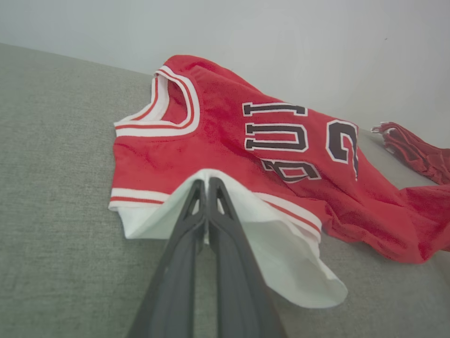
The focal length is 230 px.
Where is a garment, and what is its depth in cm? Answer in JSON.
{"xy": [431, 161], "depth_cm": 40.4}
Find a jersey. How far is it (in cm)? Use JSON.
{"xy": [213, 129], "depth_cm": 24.3}
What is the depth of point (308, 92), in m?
0.65
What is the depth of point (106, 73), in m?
0.30
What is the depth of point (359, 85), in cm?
66.1
